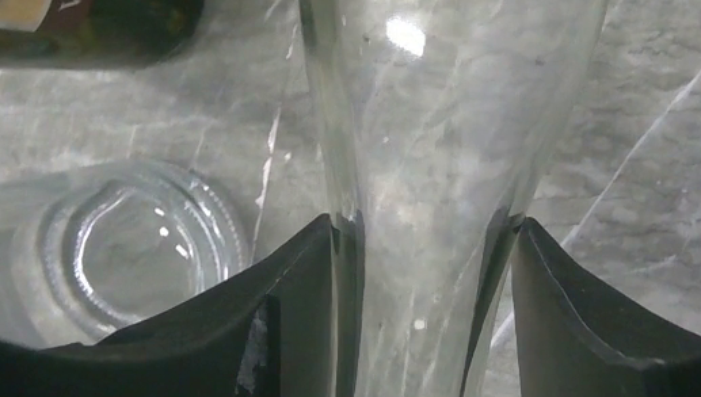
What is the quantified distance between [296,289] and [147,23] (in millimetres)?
164

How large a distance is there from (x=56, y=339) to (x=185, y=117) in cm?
13.3

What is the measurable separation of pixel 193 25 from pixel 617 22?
0.575 ft

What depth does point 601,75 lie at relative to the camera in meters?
0.218

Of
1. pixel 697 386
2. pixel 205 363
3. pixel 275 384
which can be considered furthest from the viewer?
pixel 275 384

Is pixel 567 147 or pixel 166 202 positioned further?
pixel 166 202

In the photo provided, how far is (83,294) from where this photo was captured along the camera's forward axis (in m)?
0.311

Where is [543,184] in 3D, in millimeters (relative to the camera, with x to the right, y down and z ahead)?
(79, -5, 233)

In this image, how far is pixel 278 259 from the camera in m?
0.115

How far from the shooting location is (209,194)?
0.280 metres

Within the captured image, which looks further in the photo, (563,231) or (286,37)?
(286,37)

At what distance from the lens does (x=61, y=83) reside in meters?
0.293

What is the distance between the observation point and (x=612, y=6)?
21.1 cm

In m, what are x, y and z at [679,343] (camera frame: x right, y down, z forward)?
(0.041, 0.018, 0.069)

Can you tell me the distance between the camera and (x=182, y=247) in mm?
290

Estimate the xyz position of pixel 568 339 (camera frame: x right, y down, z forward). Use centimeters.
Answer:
(2.8, 1.8, 7.3)

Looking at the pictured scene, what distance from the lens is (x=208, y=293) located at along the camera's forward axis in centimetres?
10.0

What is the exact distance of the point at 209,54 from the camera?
26.7cm

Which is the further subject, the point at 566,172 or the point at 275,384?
the point at 566,172

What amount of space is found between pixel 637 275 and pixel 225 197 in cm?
18.2

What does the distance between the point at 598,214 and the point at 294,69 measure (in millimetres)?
142

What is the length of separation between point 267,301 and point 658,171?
0.606ft

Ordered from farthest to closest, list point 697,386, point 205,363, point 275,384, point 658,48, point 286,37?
point 286,37 → point 658,48 → point 275,384 → point 205,363 → point 697,386
